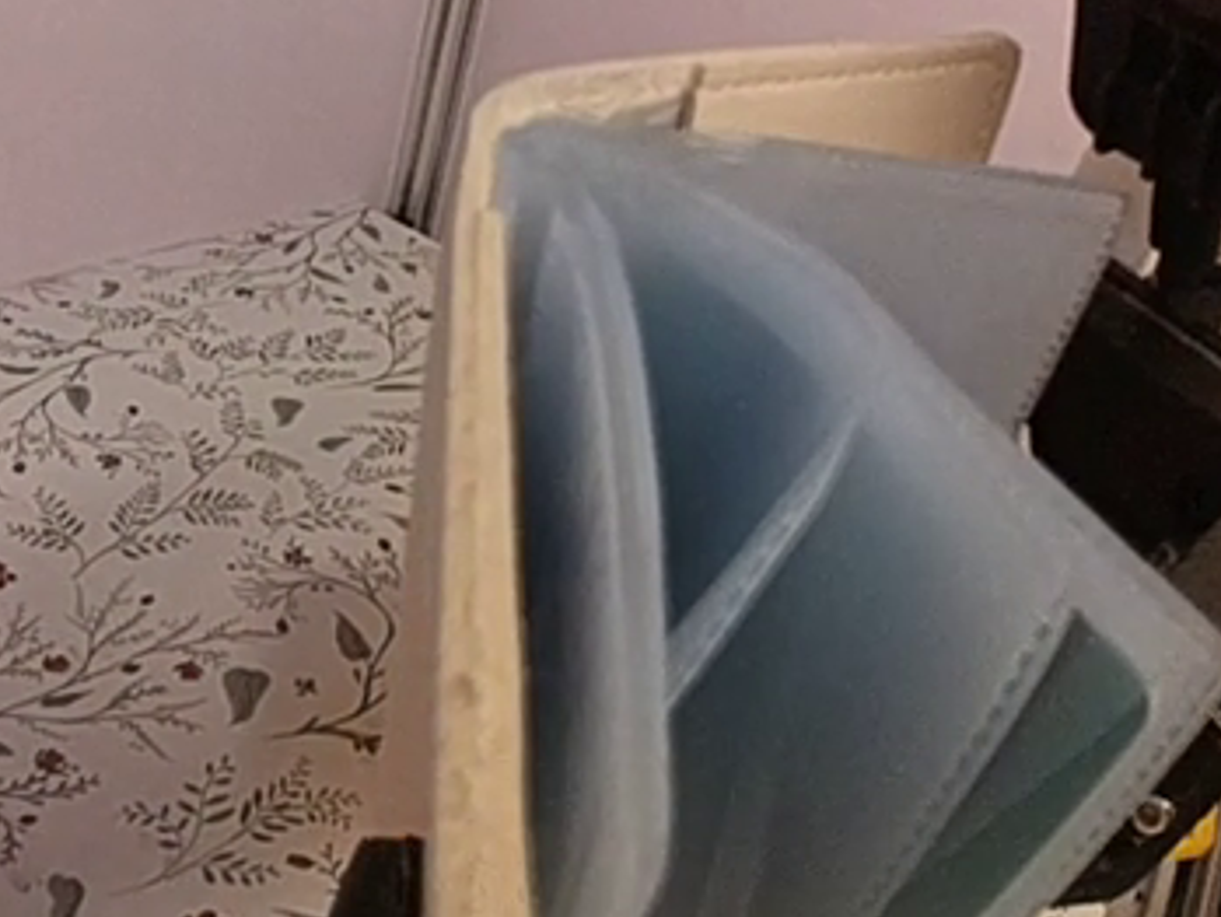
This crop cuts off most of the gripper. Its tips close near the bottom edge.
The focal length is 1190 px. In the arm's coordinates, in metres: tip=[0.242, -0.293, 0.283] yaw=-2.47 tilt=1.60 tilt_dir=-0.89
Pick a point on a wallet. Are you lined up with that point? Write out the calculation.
Wallet: at (799, 687)
Going straight down, the gripper lands at: (461, 887)
Gap right in the picture ≈ 0.024 m
Gap up in the picture ≈ 0.006 m
Picture right, in the arm's axes = (cos(yaw), sin(yaw)) = (cos(-2.47), sin(-2.47)) = (-0.783, -0.622)
Picture up, in the arm's axes = (-sin(yaw), cos(yaw)) = (0.622, -0.783)
Move = gap right × picture right + gap up × picture up = 0.024 × (-0.783, -0.622) + 0.006 × (0.622, -0.783) = (-0.015, -0.020) m
Goal = tip + move = (0.242, -0.293) + (-0.015, -0.020) = (0.227, -0.313) m
Distance to move = √((-0.015)² + (-0.020)²) = 0.025 m
Lined up (within 0.02 m)? 0.025 ≥ 0.02, so no
